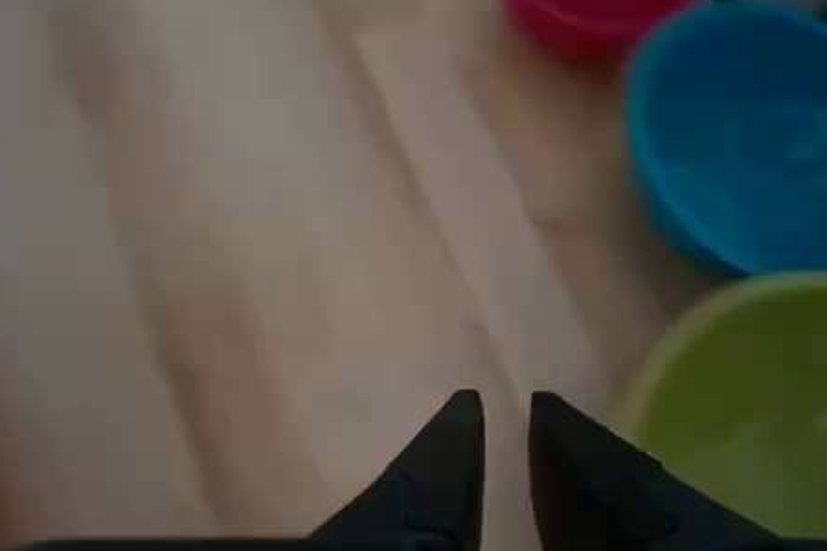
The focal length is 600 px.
If the robot picked up the green bowl at pixel [824, 404], it would carry it to the red bowl at pixel [552, 11] by moving it to the left in the frame.
direction to move the blue bowl at pixel [783, 155] to reach the red bowl at pixel [552, 11], left or right: left
In this shot, the vertical image direction of the red bowl at pixel [552, 11] with respect to the blue bowl at pixel [783, 155] is up.
the on-screen vertical direction for getting the blue bowl at pixel [783, 155] to the green bowl at pixel [824, 404] is down
